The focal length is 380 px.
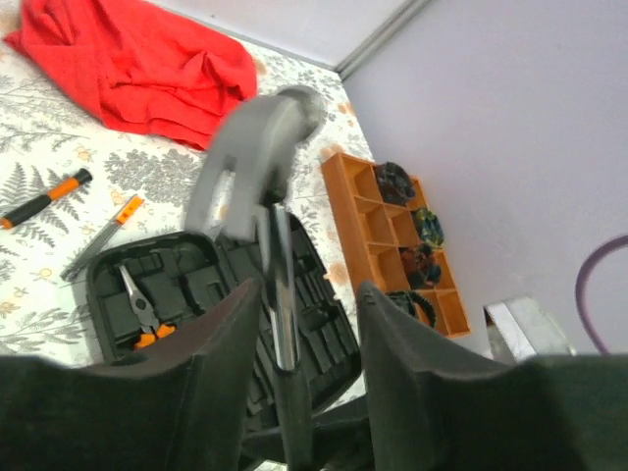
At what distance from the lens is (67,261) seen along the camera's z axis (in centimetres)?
36.3

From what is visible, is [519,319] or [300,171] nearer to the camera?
[519,319]

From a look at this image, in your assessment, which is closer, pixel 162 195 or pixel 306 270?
pixel 162 195

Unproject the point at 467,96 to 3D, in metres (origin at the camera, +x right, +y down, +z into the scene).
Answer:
(0.303, -0.289, 0.760)

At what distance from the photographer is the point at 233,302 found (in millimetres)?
118

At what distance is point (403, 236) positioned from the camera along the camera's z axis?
75.1cm

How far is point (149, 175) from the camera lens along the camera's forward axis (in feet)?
1.504

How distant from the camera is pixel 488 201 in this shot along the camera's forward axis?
75.2 centimetres

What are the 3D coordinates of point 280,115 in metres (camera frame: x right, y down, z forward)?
(-0.010, -0.034, 0.104)

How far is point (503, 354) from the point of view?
170 millimetres

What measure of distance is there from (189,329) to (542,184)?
0.748m

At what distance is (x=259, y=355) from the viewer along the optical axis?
0.426 meters

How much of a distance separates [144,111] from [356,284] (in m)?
0.390

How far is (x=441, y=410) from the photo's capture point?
0.200 ft

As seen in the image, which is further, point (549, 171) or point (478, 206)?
point (478, 206)

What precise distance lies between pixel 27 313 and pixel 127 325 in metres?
0.080

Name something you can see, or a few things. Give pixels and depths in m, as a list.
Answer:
- steel shaft (283, 295): 0.123 m

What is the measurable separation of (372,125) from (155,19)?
53.2 centimetres
